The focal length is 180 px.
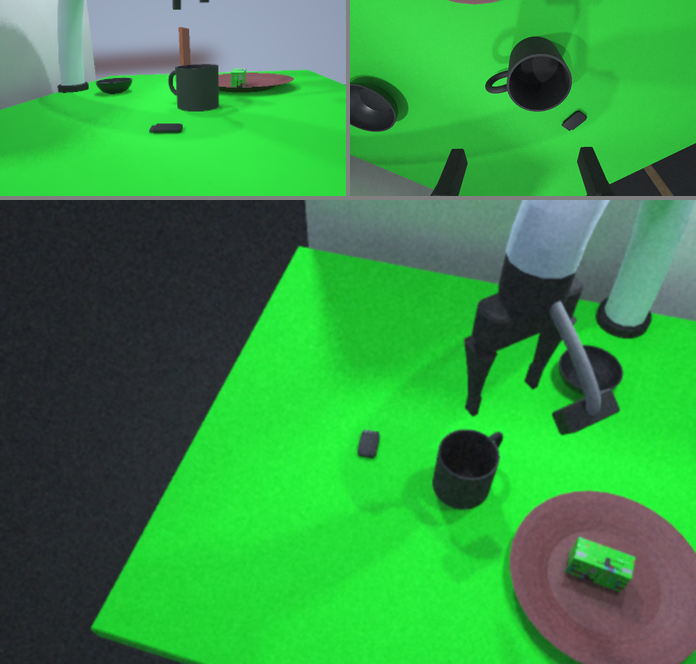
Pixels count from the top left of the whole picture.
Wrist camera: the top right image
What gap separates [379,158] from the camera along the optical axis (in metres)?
0.413

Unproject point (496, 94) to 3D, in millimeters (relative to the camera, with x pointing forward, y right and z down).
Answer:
(324, -50, -7)

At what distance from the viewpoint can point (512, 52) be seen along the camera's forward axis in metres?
0.270

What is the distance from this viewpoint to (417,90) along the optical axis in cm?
31.6

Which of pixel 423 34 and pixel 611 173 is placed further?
pixel 611 173

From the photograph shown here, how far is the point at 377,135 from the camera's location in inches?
14.71

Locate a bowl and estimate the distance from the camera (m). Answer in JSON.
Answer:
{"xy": [371, 107], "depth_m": 0.330}

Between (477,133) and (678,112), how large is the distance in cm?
41.1

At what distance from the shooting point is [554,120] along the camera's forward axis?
36.0cm

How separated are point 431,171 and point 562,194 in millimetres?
364

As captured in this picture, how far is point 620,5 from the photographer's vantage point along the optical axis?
24.8cm

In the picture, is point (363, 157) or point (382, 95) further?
point (363, 157)

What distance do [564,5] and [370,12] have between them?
10.74 inches

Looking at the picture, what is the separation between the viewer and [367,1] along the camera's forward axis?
9.46 inches

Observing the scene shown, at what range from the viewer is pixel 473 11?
0.250 m

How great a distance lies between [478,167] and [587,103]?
303 millimetres

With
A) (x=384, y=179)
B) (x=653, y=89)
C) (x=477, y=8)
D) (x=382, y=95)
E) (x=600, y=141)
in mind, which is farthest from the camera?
(x=384, y=179)

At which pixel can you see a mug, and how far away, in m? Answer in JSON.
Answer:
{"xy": [535, 75], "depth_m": 0.301}

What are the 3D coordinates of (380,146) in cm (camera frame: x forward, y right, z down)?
(39.1, -31.6, 10.6)

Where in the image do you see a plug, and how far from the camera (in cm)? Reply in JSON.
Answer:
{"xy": [574, 120], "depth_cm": 35.3}
